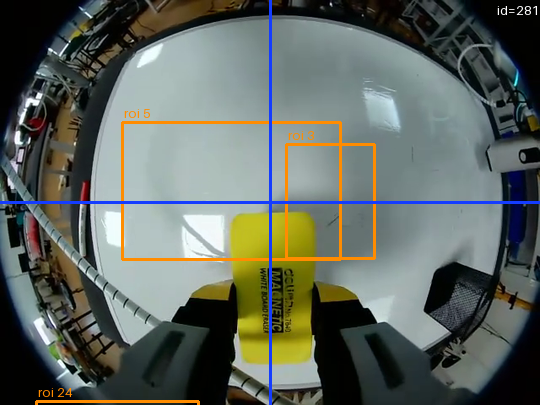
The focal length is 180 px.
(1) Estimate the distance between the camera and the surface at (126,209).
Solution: Approx. 0.165 m.
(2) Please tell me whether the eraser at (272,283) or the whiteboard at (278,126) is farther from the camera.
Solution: The whiteboard.
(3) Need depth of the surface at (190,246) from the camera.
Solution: Approx. 0.164 m.
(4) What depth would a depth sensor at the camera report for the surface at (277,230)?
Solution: Approx. 0.096 m.
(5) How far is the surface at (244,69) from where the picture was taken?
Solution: Approx. 0.159 m.
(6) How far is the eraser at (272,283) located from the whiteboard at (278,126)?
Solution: Approx. 0.137 m.
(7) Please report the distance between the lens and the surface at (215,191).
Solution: Approx. 0.162 m.
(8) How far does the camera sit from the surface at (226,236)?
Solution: Approx. 0.163 m.
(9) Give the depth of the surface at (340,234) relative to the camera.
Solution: Approx. 0.160 m.
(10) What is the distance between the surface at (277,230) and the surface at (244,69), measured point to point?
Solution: Approx. 0.187 m.
